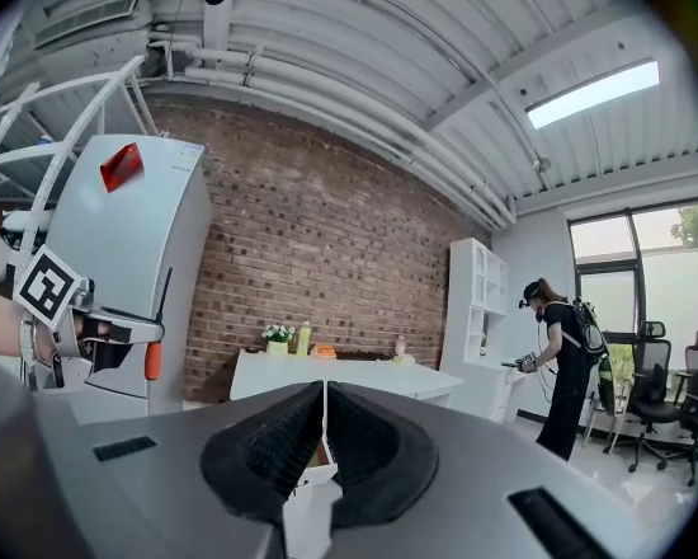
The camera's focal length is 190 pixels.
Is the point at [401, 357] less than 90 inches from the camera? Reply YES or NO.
YES
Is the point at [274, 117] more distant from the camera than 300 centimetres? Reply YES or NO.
NO
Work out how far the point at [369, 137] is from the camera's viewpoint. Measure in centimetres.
144.5 centimetres
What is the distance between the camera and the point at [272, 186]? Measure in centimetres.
118.4 centimetres
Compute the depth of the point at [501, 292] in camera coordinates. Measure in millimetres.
2081 millimetres
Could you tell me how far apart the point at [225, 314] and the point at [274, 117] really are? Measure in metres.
1.546 metres
